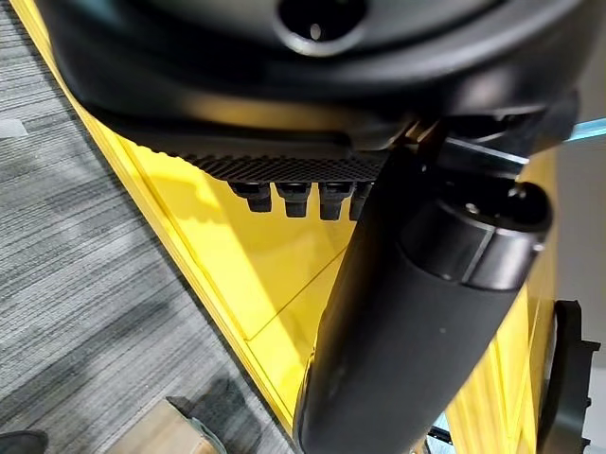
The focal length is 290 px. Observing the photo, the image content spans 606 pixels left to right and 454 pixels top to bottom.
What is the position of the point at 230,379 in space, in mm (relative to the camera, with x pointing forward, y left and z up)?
(669, 203, -333)

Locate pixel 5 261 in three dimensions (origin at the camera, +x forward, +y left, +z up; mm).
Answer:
(415, 462, -35)

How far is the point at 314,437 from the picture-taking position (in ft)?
0.28

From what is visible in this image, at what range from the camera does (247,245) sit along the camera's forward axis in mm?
478

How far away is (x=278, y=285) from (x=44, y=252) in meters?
0.37

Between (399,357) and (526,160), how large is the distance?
49mm

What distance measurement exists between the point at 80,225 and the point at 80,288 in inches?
4.12

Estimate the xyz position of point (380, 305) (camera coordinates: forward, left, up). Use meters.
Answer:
(0.060, -0.013, -0.014)

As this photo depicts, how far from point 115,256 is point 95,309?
0.313ft

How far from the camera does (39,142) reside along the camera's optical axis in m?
0.44

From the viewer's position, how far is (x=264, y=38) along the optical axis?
42 millimetres

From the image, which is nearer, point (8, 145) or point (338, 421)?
point (338, 421)

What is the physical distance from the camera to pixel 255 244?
488 millimetres

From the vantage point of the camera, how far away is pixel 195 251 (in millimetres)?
417

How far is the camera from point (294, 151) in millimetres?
70

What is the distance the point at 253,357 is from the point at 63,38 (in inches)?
20.77

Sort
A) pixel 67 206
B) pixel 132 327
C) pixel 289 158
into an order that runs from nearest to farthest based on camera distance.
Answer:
pixel 289 158 → pixel 67 206 → pixel 132 327

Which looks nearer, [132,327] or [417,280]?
[417,280]

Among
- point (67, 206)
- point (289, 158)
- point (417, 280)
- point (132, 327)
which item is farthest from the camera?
point (132, 327)

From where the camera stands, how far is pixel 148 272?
1.788ft

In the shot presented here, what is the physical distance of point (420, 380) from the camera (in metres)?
0.07

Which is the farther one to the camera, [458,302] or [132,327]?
[132,327]

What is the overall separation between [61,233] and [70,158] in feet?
0.40
